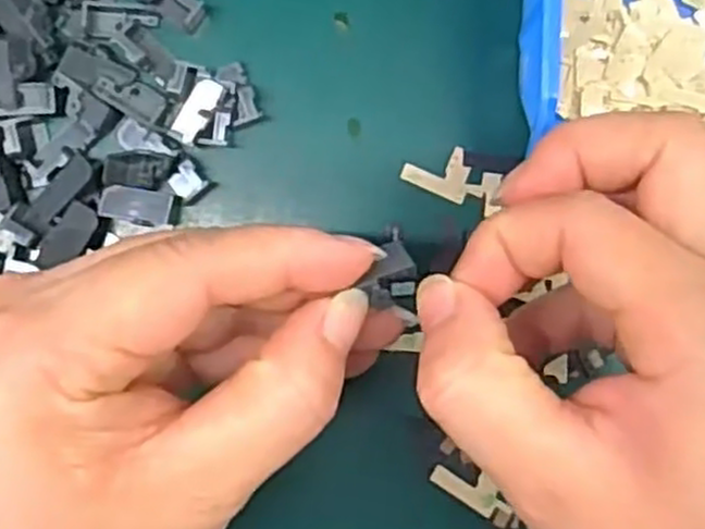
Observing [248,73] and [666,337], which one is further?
[248,73]

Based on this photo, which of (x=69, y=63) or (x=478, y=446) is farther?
(x=69, y=63)

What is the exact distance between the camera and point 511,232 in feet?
0.577

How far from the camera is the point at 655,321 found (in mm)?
155

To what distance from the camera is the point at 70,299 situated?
160 millimetres

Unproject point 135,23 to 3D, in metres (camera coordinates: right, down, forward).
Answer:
(-0.070, -0.078, 0.258)

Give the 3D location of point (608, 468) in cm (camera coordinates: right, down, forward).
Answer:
(5.1, 4.0, 16.3)

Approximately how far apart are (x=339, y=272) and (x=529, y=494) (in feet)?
0.196

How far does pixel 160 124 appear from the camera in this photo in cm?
25.3

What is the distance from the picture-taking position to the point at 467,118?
0.260m

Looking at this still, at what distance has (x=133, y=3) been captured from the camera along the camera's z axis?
0.258 metres

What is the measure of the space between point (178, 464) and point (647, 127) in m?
0.121

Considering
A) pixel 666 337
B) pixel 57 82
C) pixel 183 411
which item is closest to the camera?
pixel 666 337

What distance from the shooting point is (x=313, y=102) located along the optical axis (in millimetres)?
262

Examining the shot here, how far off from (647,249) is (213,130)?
14.1 centimetres

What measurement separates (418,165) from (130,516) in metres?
0.139

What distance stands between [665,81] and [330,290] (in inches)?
5.62

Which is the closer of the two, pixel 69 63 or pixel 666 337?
pixel 666 337

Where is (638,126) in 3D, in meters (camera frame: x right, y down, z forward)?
(0.064, -0.031, 0.174)

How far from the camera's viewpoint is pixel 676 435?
0.505ft

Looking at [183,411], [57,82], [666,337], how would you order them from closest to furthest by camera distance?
1. [666,337]
2. [183,411]
3. [57,82]

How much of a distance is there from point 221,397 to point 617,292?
0.275ft

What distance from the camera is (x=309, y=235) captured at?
0.175 meters
